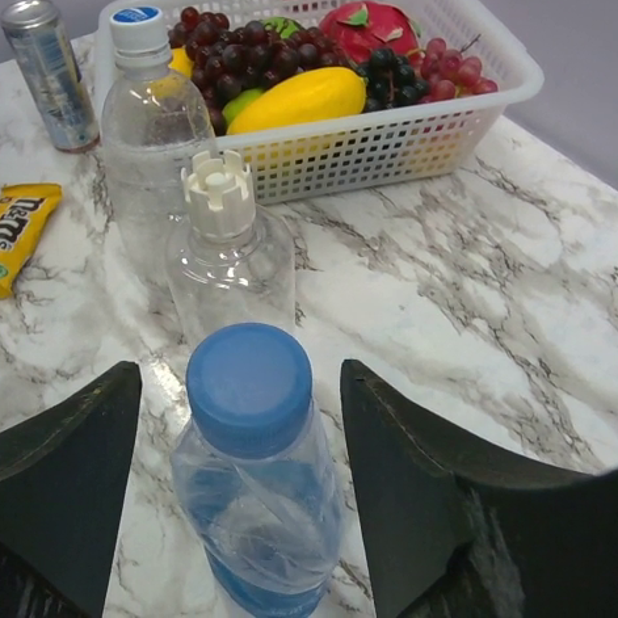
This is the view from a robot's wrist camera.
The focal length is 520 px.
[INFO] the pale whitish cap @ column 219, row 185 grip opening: 3.0 cm
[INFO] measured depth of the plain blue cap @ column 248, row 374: 13.1 cm
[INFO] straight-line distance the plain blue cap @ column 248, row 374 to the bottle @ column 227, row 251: 12.3 cm
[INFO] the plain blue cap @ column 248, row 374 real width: 3.1 cm
